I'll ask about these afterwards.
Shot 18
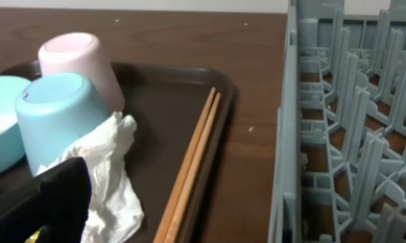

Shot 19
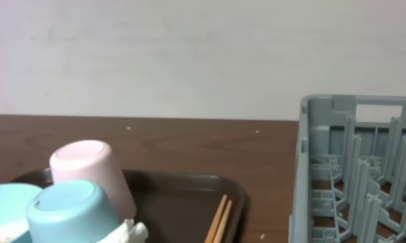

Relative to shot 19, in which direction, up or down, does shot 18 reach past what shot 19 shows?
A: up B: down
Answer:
B
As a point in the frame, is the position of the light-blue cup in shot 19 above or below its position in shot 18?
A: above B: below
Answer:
B
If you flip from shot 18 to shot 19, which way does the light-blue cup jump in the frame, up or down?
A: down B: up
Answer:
A
